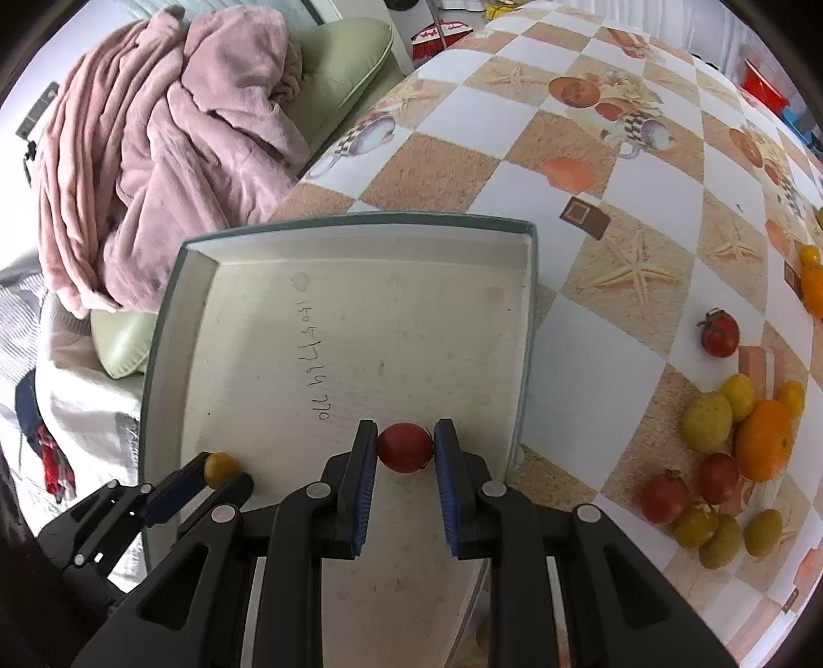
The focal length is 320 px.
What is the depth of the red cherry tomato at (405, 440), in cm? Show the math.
True span ≈ 2.0 cm
Endpoints: (405, 422), (405, 472)
Span in pixels = 472 - 422 = 50 px
Depth = focal length * true span / span in pixels = 320 * 2.0 / 50 = 12.8 cm
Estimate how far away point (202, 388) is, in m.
0.174
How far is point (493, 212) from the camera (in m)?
0.150
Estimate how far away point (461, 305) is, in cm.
13.6
